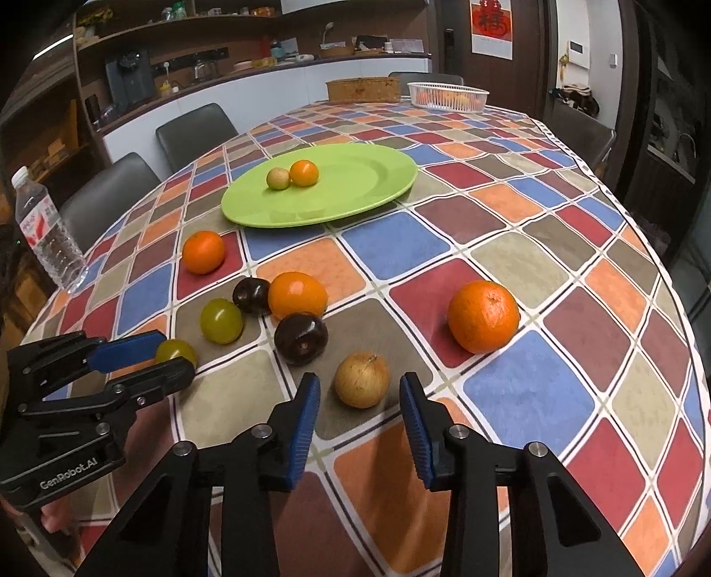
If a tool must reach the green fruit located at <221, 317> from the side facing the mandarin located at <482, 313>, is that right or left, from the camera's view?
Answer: Right
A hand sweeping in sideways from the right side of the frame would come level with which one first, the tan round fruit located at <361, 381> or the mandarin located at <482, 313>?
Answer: The mandarin
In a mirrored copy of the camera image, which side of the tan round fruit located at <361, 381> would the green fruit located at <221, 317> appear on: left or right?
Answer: Right
